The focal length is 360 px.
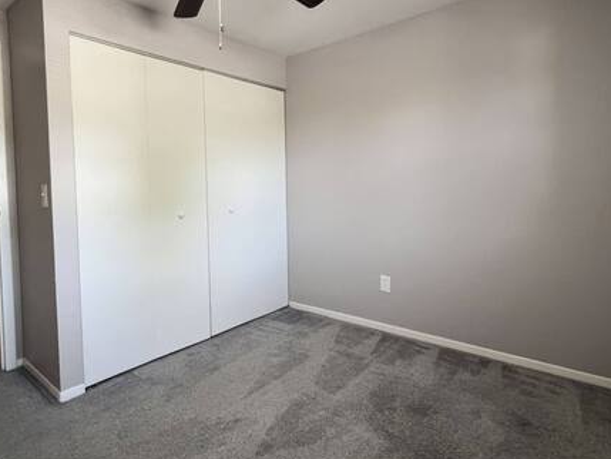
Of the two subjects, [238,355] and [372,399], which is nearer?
[372,399]

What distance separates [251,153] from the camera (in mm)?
2979

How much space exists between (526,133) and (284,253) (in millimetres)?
2075

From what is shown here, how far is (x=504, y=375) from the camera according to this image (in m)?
2.28

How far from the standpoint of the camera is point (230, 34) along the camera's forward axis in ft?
8.61

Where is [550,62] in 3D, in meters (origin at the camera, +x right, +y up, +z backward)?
(1.39, 0.96, -2.09)

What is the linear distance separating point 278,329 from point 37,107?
7.20ft

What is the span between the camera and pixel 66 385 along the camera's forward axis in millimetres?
1972

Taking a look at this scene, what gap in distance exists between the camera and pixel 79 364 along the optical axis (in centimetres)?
201

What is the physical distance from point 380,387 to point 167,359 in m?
1.37

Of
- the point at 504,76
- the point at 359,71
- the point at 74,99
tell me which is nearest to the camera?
the point at 74,99

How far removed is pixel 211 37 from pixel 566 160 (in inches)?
94.7

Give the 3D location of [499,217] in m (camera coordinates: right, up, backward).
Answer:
(1.20, 0.09, -2.36)

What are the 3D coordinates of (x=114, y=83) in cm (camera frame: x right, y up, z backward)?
(-113, 87, -203)

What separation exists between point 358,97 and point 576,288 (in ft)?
6.16

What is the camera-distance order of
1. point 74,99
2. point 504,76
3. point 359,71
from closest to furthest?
point 74,99
point 504,76
point 359,71

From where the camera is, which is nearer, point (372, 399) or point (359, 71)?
point (372, 399)

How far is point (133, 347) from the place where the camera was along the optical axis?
228cm

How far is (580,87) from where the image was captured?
2030 millimetres

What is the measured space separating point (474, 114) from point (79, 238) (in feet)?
8.23

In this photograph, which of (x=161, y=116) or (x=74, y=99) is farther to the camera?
(x=161, y=116)

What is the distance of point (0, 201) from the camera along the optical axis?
2.11 m

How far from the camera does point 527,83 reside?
217cm
